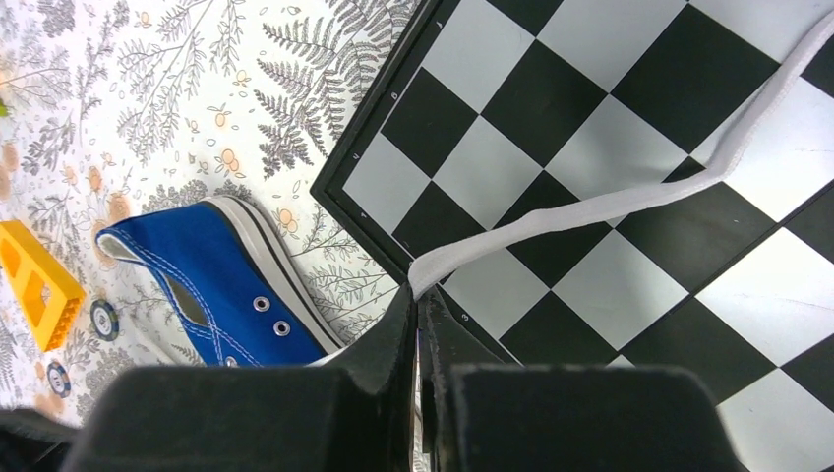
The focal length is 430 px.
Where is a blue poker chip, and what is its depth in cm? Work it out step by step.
Pixel: (102, 312)
Opposite edges: (101, 299), (107, 340)
Span in pixels = sqrt((107 - 101)^2 + (340 - 299)^2) = 41 px
Physical span ≈ 3.9 cm
Distance from the camera = focal length * physical span / span in pixels = 430 * 3.9 / 41 = 40.9 cm
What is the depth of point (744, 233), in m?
0.145
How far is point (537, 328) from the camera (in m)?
0.185
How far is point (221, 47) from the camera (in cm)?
26.4
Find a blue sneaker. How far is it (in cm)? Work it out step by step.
Pixel: (207, 246)
Opposite edges: (183, 324), (277, 238)
Span in pixels = sqrt((277 - 183)^2 + (324 - 238)^2) = 127 px
Physical span ≈ 7.0 cm
Distance from the camera = focal length * physical span / span in pixels = 430 * 7.0 / 127 = 23.7 cm
